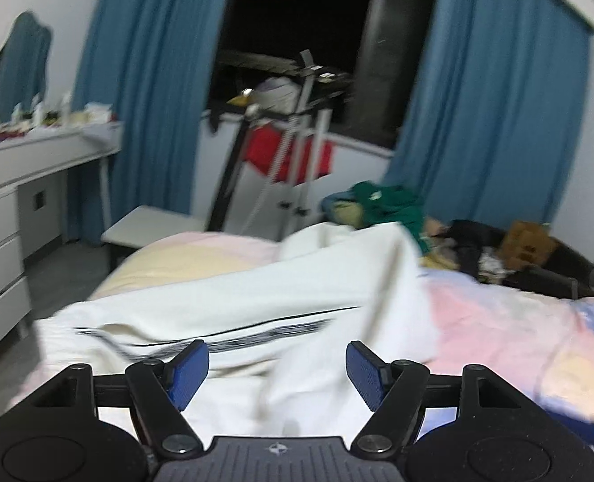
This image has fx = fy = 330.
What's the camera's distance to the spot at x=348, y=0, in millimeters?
1673 mm

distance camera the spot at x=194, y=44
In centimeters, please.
153.5 cm

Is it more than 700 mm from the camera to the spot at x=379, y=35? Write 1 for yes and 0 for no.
1

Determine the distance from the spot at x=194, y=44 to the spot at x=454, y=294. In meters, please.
1.722 m

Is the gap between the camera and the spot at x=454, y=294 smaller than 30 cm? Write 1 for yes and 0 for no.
0

